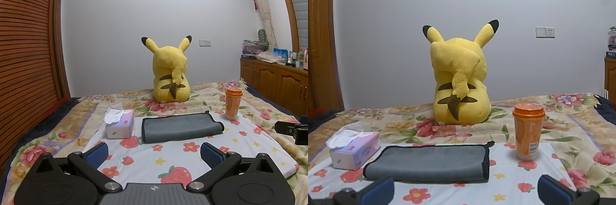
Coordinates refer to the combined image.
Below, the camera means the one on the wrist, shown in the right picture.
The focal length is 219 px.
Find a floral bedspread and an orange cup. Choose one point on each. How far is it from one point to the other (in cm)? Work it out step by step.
Floral bedspread: pixel (612, 139), depth ≈ 64.3 cm
Orange cup: pixel (527, 131), depth ≈ 51.9 cm
Difference across the image ≈ 36.9 cm
Depth difference = 64.3 - 51.9 = 12.4 cm
Distance = sqrt(difference across the image^2 + depth difference^2) = sqrt(36.9^2 + 12.4^2) = 38.9 cm
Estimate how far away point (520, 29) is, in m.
1.692
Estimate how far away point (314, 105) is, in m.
0.973
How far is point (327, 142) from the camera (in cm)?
51.9
